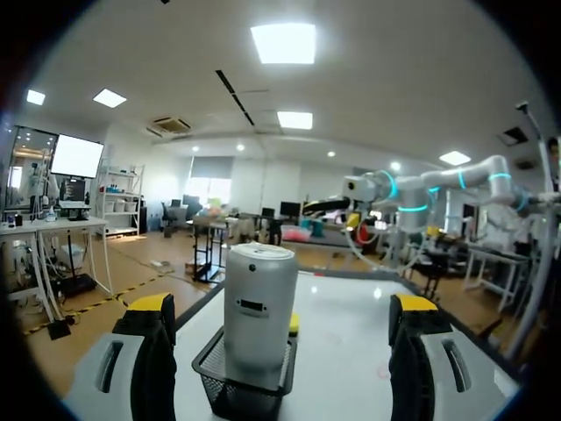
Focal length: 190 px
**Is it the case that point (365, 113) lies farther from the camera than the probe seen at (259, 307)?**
Yes

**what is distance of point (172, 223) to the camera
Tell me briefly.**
Point (172, 223) has a depth from the camera of 4.72 metres.

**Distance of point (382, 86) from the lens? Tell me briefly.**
From the lens, point (382, 86) is about 1.65 metres away.

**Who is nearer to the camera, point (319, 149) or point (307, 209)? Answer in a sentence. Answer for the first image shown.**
Looking at point (319, 149) and point (307, 209), what sits nearer the lens is point (307, 209).

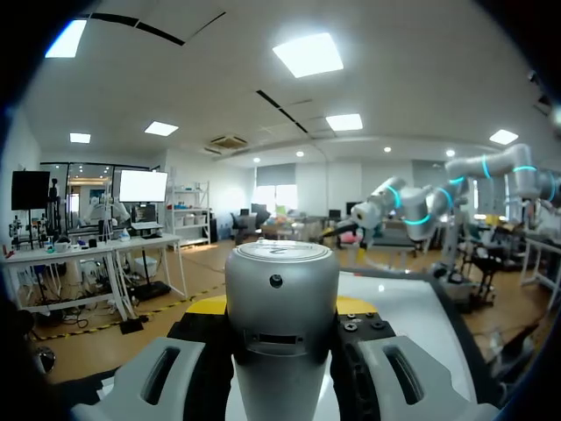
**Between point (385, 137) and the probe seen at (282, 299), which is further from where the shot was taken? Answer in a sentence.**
Between the probe seen at (282, 299) and point (385, 137), the more distant from the lens is point (385, 137).

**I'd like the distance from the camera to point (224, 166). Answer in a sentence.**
Seen from the camera, point (224, 166) lies at a depth of 5.59 metres.

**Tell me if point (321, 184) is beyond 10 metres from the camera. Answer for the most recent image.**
No

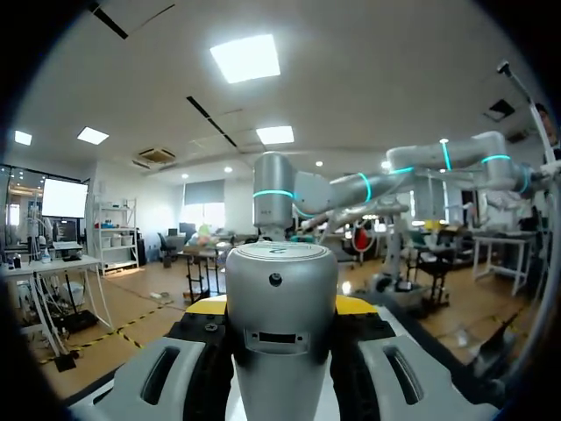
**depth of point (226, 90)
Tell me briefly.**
In camera coordinates, point (226, 90) has a depth of 1.79 metres.

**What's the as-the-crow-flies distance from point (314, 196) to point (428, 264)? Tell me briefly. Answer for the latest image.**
The distance of point (314, 196) from point (428, 264) is about 2.40 metres.

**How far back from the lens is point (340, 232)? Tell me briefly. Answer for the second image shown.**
Looking through the camera, point (340, 232) is about 0.60 metres away.

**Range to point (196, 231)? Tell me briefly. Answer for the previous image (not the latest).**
The distance between the lens and point (196, 231) is 4.82 metres.

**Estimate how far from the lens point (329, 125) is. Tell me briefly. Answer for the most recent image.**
Along the camera's viewing axis, point (329, 125) is 2.77 metres out.

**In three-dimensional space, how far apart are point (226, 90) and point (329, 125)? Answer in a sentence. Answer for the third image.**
A string stretched from point (226, 90) to point (329, 125) would measure 1.75 metres.

